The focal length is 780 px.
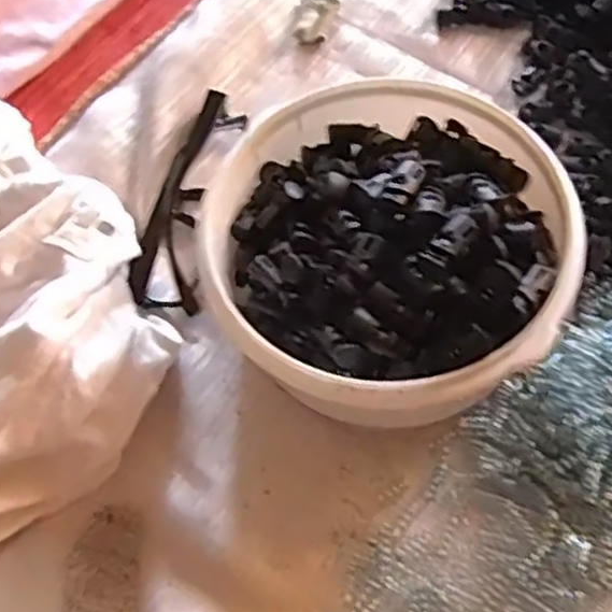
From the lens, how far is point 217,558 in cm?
35.2

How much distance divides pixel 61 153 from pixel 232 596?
0.263m

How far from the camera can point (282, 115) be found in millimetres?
364

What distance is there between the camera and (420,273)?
1.031ft

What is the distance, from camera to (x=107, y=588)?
0.349 m

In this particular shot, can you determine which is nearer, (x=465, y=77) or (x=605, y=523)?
(x=605, y=523)

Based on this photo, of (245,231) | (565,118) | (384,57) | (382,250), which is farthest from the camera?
(384,57)

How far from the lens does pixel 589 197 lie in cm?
40.4

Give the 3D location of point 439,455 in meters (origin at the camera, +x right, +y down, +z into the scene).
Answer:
(0.060, 0.066, 0.362)

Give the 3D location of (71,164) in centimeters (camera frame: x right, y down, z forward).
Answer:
(-13.5, -8.3, 44.6)

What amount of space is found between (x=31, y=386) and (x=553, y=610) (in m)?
0.230

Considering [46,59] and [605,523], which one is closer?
[605,523]

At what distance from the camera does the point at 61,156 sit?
17.85 inches

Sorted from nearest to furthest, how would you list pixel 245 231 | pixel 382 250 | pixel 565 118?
pixel 382 250 < pixel 245 231 < pixel 565 118

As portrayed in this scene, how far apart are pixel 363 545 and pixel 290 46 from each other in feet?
0.998

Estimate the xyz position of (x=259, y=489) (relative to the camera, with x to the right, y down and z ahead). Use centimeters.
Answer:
(-2.1, 8.1, 36.5)

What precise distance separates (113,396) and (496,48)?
0.309 meters

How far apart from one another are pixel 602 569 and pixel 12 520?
25.1 cm

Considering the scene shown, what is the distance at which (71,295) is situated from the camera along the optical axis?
0.353 m

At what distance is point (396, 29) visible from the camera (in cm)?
48.7

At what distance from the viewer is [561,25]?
45.4 centimetres

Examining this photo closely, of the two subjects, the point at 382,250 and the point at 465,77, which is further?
the point at 465,77

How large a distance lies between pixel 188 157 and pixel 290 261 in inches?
4.77
